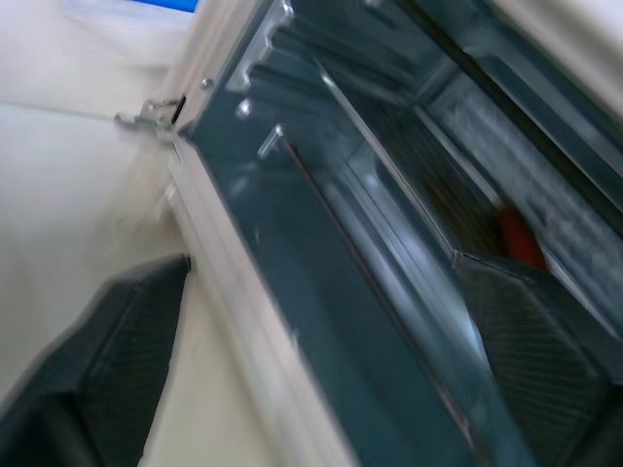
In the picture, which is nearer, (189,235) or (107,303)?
(107,303)

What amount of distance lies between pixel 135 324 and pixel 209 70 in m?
0.18

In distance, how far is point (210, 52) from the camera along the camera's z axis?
20.7cm

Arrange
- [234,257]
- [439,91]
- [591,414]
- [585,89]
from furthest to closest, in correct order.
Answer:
[439,91], [234,257], [585,89], [591,414]

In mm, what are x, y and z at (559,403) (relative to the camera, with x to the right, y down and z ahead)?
(42, 28, 63)

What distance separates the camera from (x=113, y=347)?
0.202 feet

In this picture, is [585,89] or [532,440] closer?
[532,440]

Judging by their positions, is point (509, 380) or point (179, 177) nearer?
point (509, 380)

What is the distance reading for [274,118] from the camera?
0.873 ft

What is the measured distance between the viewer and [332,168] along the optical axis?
1.197 feet

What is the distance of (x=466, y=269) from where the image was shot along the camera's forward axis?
96mm

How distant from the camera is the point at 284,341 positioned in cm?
17.4

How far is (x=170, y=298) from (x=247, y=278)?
0.11 m

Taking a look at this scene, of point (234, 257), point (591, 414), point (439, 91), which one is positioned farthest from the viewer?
point (439, 91)

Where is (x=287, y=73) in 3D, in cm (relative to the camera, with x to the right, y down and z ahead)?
(-1.2, -10.1, 24.2)

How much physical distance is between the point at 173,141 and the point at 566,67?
191mm

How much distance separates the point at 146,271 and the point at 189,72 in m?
0.17

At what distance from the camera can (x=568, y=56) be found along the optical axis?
107 millimetres

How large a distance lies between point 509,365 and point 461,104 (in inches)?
12.27

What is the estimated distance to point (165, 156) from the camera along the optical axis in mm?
223

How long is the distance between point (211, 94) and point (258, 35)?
42mm

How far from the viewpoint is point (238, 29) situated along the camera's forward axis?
0.20 metres

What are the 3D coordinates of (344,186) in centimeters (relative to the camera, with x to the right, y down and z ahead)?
(3.6, -4.5, 37.4)
